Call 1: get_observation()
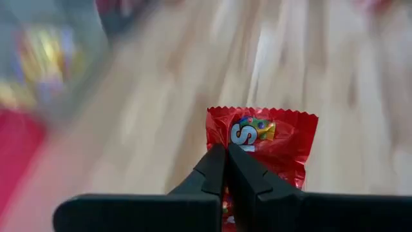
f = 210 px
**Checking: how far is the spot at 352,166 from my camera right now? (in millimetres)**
296 millimeters

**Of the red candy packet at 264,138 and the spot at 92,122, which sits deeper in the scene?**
the spot at 92,122

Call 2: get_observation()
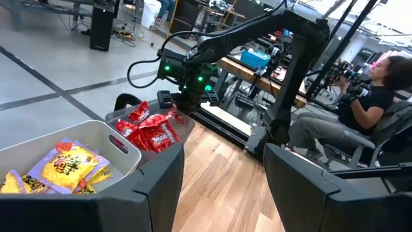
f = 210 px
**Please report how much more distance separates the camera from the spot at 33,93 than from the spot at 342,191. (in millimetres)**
1729 millimeters

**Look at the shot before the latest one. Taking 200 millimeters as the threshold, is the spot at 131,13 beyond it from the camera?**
yes

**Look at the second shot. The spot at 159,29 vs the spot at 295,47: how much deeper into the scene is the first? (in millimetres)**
4744 millimeters

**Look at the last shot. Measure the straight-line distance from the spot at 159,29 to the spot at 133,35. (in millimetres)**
1167 millimeters

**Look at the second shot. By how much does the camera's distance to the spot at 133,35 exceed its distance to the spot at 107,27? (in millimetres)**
1314 millimeters

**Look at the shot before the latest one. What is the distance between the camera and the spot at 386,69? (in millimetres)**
382 millimeters

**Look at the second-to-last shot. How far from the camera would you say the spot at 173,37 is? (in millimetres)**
439 millimeters

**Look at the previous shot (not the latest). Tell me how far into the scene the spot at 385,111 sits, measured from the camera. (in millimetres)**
338 millimeters

